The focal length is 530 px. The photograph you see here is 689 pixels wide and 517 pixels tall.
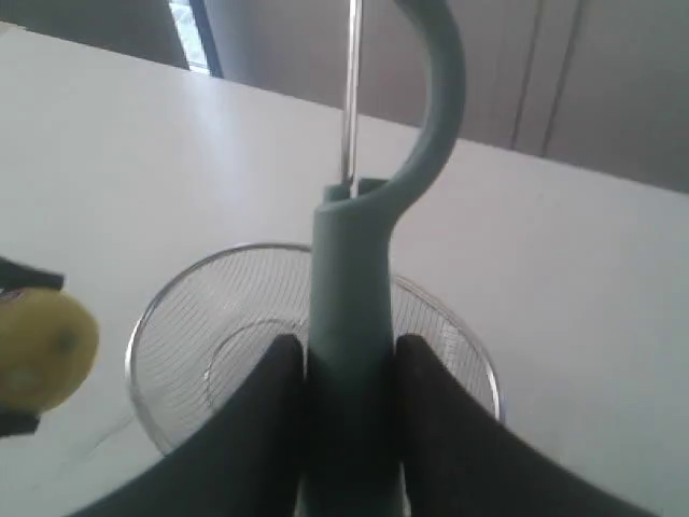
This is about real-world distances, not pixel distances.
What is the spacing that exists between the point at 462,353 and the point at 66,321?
28.5cm

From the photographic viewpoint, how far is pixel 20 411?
22.8 cm

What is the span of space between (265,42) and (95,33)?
55.9 centimetres

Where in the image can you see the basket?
(139, 334)

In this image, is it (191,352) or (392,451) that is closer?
(392,451)

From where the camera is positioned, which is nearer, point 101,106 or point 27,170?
point 27,170

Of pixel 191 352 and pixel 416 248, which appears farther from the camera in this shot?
pixel 416 248

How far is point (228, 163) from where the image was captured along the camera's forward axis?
2.286ft

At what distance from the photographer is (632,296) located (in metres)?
0.51

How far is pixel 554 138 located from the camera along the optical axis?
1.04m

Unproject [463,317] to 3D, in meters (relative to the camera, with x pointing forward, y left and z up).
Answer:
(0.504, -0.114, -0.077)

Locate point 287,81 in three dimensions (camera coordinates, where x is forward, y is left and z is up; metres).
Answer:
(1.461, 0.151, 0.425)

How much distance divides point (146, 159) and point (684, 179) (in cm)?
90.2

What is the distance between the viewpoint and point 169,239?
23.85 inches

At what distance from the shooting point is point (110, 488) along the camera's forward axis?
419 millimetres

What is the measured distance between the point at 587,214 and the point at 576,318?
144 millimetres

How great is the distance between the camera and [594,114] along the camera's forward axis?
0.97 metres

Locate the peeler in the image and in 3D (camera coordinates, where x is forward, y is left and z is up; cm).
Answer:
(350, 311), at (10.6, -0.1, -1.5)

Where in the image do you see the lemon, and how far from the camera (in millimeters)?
[43, 350], 227 millimeters

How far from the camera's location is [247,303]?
516 millimetres
